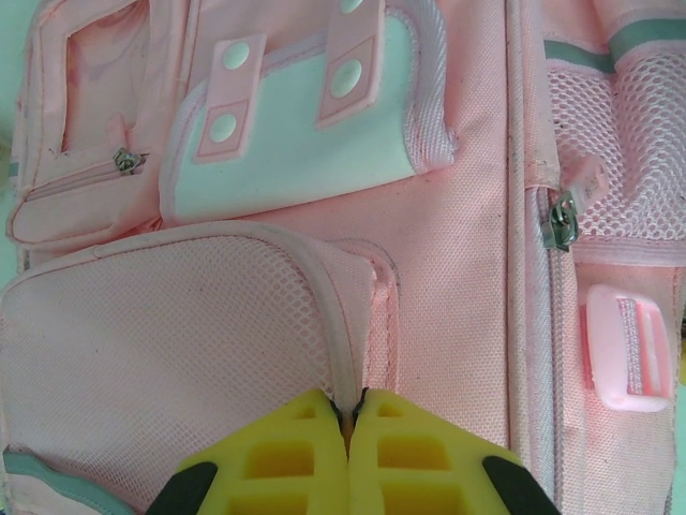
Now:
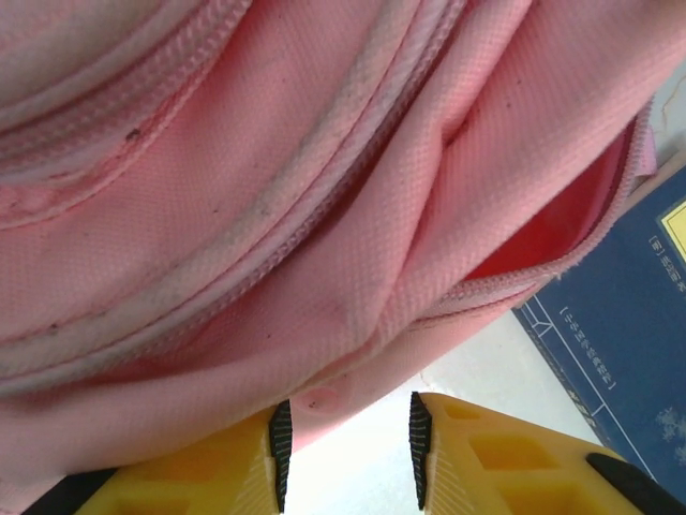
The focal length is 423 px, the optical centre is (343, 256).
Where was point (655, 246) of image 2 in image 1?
out of view
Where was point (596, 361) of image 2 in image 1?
out of view
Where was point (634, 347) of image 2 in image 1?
out of view
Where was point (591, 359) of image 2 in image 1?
out of view
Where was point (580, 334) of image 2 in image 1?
out of view
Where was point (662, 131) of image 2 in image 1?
out of view
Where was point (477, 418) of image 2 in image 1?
on the gripper
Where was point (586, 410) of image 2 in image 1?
out of view
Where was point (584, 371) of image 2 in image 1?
out of view
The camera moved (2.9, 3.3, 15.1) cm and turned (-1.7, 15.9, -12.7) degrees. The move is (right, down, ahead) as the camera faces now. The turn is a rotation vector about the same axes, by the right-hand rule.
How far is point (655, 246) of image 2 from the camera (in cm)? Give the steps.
Match in image 1: out of view, so can't triangulate
Estimated depth: about 20.8 cm
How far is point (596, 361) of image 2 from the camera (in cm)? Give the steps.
Match in image 1: out of view, so can't triangulate
Estimated depth: about 20.2 cm
